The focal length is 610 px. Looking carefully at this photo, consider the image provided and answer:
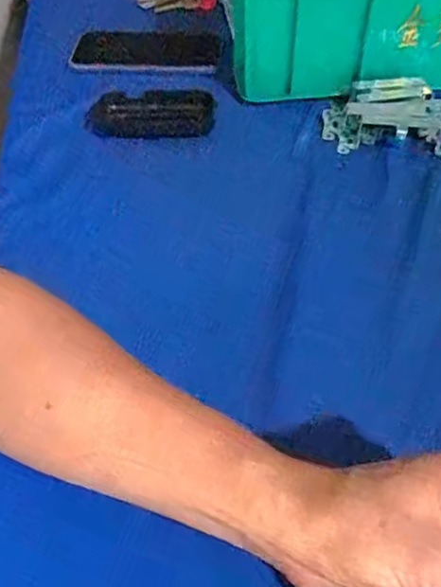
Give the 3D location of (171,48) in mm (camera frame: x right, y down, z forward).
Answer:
(-54, -270, 657)

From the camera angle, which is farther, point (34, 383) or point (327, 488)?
point (34, 383)

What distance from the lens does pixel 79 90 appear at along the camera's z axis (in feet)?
2.123

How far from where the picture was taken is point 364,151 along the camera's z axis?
56.1 centimetres

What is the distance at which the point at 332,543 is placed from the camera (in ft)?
0.909

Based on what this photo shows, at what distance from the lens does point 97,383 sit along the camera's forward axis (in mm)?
332

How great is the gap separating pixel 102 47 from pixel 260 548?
0.570 metres

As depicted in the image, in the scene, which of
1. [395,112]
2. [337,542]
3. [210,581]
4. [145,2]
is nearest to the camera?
[337,542]

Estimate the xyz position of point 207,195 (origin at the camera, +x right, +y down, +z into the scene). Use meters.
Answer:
(-0.013, -0.101, 0.620)

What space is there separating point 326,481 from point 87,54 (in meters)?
0.554

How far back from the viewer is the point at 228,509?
304 millimetres

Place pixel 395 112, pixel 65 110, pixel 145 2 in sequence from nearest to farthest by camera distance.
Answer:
1. pixel 395 112
2. pixel 65 110
3. pixel 145 2

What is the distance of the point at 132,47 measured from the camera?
2.221 ft

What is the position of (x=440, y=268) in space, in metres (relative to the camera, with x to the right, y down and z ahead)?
(0.211, -0.024, 0.586)

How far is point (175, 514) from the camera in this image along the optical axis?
325mm

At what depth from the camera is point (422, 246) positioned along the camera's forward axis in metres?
0.585

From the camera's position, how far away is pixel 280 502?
0.291 meters

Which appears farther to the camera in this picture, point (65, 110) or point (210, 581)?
point (65, 110)

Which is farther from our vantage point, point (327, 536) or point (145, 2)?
point (145, 2)

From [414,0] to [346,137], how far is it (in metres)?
0.139

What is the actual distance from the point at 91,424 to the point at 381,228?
367mm

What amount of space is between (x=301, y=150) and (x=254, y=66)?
113mm
